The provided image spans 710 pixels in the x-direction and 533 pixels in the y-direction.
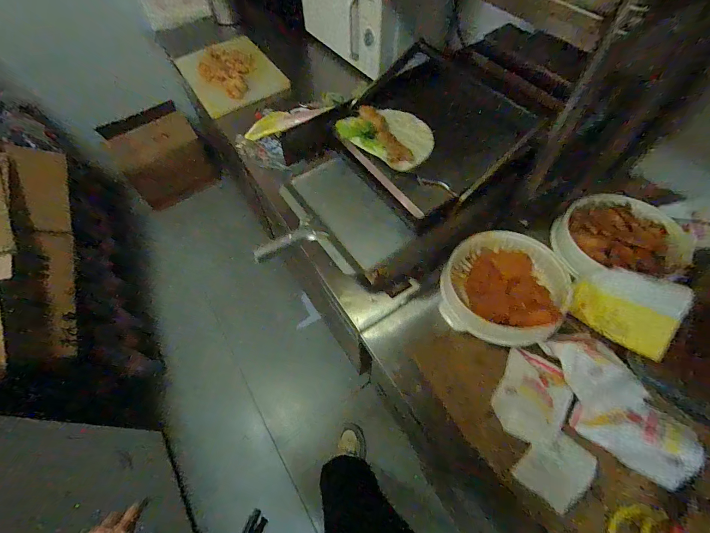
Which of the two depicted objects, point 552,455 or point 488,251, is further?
point 488,251

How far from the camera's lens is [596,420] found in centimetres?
49.5

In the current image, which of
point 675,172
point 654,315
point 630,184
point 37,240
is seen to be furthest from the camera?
point 37,240

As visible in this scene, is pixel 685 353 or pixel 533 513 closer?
pixel 533 513

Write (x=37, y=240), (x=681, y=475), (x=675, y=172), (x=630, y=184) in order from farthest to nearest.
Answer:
(x=37, y=240), (x=630, y=184), (x=675, y=172), (x=681, y=475)

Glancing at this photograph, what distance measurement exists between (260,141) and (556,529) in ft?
3.325

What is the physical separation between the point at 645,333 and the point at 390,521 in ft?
1.632

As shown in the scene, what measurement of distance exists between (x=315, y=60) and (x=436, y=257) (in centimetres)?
99.6

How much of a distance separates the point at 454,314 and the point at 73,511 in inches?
32.65

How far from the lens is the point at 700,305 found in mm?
677

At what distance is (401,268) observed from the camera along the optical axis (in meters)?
0.689

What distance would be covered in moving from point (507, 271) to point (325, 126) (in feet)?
1.673

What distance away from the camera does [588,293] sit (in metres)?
0.544

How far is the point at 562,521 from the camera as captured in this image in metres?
0.455

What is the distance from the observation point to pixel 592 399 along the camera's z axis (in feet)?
1.631

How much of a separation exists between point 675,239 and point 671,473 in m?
0.408

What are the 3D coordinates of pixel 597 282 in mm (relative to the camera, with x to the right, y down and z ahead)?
(411, 27, 545)

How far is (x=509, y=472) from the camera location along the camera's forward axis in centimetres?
49.1

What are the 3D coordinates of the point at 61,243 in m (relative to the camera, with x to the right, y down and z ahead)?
(-0.907, -0.071, 0.992)

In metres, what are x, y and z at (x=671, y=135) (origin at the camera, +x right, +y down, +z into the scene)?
(0.705, -0.292, 0.714)

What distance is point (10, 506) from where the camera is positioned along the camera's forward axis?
57.0 cm

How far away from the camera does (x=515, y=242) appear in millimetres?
649

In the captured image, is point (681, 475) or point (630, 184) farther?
point (630, 184)
